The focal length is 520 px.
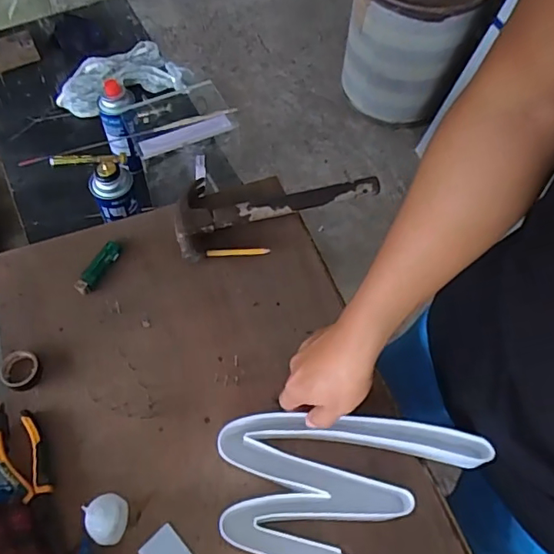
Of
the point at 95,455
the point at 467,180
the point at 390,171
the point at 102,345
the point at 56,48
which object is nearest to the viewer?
the point at 467,180

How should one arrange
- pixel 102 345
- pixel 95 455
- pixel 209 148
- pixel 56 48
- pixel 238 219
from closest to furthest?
pixel 95 455 < pixel 102 345 < pixel 238 219 < pixel 209 148 < pixel 56 48

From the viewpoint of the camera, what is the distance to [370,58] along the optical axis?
5.347 feet

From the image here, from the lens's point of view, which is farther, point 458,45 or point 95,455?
point 458,45

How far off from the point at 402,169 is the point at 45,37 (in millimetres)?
1137

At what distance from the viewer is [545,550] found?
56.2 cm

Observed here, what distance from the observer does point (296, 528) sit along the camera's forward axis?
1.780 feet

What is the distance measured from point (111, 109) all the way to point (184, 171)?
0.198 m

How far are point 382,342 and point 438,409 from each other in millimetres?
224

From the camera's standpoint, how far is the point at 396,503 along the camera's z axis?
1.777 feet

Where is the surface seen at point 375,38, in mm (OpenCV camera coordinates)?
(297, -723, 1576)

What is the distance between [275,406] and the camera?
0.619 meters

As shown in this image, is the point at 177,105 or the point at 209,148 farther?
the point at 177,105

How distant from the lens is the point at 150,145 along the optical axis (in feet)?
2.512

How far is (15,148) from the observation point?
1.016 m

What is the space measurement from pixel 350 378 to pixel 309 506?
0.477ft

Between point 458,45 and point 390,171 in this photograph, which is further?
point 390,171

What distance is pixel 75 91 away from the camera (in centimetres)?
104.4

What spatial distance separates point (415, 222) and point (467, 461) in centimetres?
28.8

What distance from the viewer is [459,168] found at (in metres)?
0.399

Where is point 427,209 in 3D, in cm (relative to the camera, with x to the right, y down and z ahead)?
(11.8, -5.4, 42.4)

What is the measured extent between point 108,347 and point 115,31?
2.912 feet

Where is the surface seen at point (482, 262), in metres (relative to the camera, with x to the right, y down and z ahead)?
(0.175, -0.013, 0.465)
